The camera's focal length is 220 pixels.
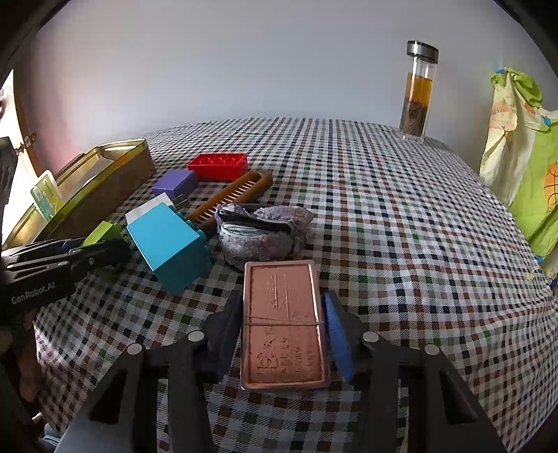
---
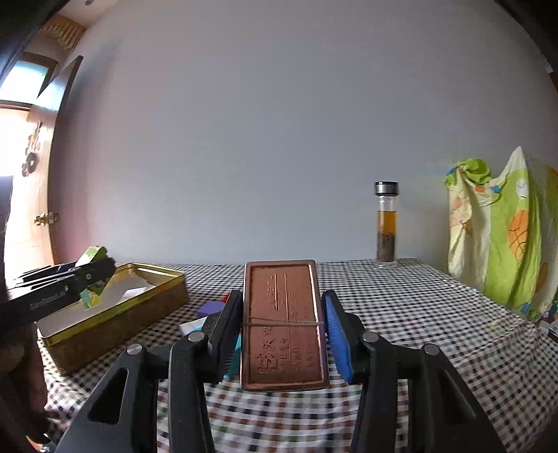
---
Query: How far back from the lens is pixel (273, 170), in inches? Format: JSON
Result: {"answer_in": 21.6}
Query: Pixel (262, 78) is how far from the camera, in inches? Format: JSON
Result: {"answer_in": 19.8}
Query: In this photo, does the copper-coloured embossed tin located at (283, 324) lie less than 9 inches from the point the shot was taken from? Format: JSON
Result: {"answer": true}
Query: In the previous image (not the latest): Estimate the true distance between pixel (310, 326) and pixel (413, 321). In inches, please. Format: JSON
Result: {"answer_in": 2.9}
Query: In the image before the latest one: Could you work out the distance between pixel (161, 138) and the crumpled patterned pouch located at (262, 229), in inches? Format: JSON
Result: {"answer_in": 16.7}
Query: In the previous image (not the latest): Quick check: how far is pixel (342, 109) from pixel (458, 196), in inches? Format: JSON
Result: {"answer_in": 11.7}
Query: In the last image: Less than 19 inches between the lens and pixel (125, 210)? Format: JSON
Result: {"answer": false}
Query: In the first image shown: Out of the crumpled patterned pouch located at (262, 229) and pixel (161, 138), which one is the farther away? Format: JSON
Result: {"answer": "pixel (161, 138)"}
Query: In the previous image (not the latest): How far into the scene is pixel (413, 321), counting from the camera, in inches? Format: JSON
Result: {"answer_in": 4.4}
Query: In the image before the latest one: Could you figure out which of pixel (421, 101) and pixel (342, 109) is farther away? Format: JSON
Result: {"answer": "pixel (342, 109)"}
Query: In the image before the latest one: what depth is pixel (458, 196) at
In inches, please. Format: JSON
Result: {"answer_in": 8.3}
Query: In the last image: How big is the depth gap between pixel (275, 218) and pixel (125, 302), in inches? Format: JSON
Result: {"answer_in": 13.8}
